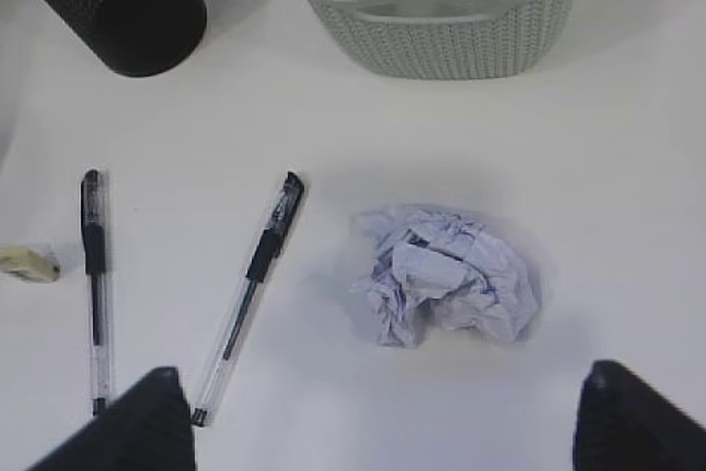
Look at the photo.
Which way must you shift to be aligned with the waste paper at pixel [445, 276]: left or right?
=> right
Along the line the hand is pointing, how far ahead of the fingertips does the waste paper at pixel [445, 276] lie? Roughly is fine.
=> 21 centimetres
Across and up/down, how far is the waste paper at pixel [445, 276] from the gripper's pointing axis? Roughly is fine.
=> 4 centimetres right, 9 centimetres down
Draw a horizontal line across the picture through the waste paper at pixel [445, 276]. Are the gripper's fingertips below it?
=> yes
